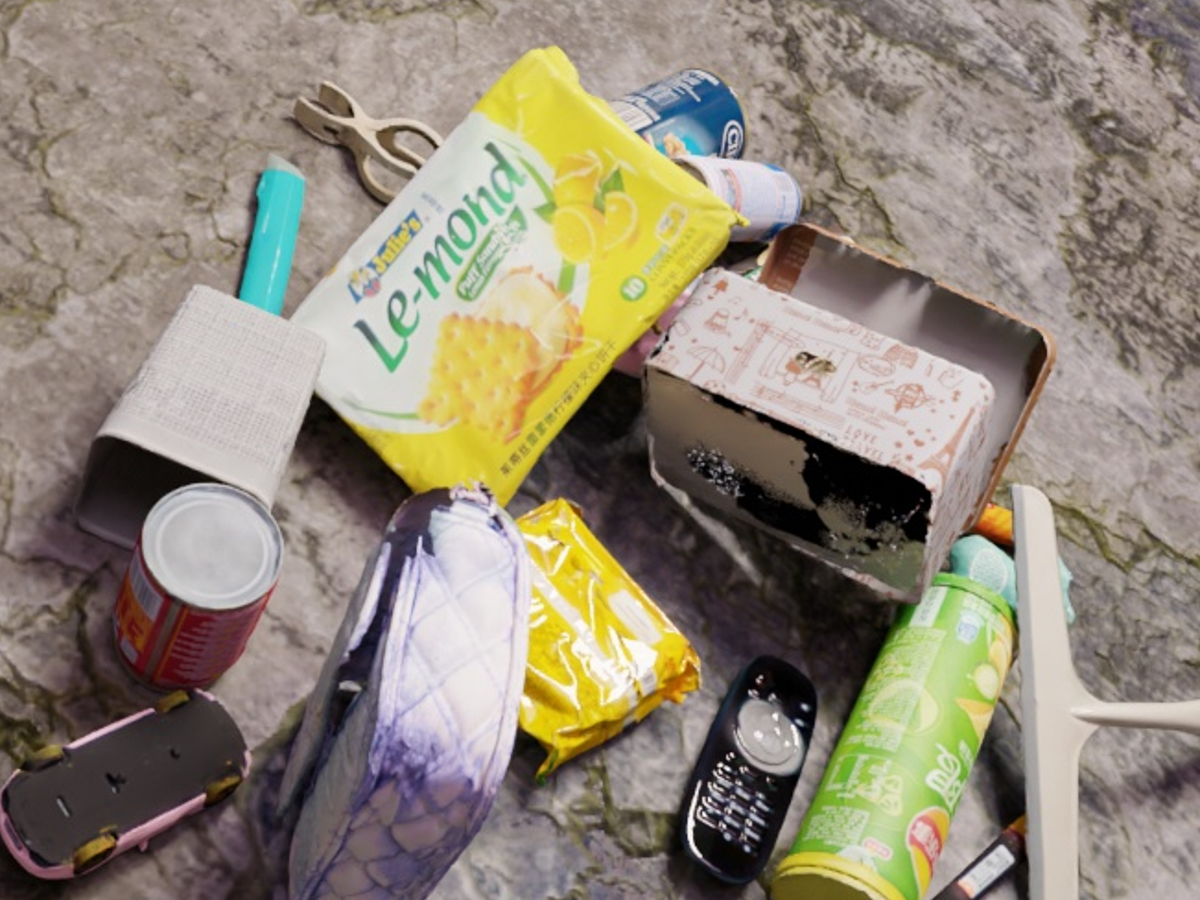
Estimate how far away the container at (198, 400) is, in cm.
85.5
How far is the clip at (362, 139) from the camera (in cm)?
107.4
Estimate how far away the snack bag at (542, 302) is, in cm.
92.3
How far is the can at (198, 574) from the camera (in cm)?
79.3
